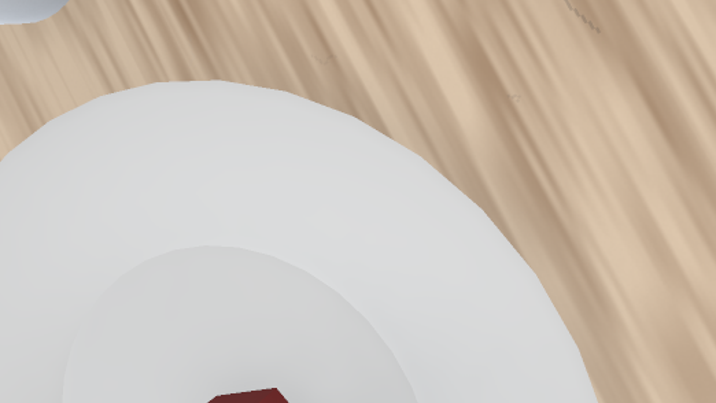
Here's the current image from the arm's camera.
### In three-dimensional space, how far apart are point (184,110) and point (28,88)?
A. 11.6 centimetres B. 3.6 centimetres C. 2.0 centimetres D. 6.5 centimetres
D. 6.5 centimetres

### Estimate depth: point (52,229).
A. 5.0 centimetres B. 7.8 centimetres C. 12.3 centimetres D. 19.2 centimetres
D. 19.2 centimetres

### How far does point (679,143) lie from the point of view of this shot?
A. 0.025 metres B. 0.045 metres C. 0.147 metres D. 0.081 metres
C. 0.147 metres

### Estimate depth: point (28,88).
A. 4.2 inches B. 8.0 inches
B. 8.0 inches

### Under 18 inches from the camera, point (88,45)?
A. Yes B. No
A. Yes

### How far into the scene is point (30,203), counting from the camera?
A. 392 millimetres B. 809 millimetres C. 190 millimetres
C. 190 millimetres

